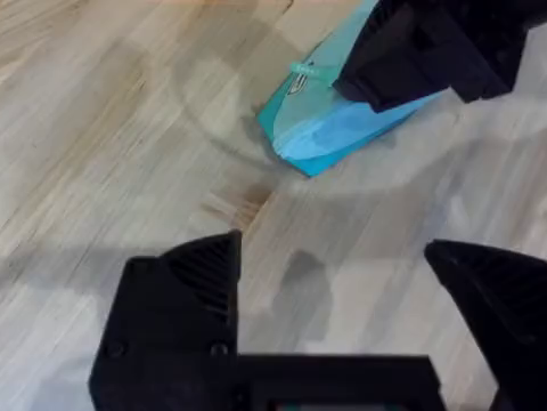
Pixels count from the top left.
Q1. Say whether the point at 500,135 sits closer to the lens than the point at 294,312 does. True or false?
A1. false

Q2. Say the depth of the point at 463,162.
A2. 44.8 centimetres

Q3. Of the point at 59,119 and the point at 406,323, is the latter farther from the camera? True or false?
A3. true

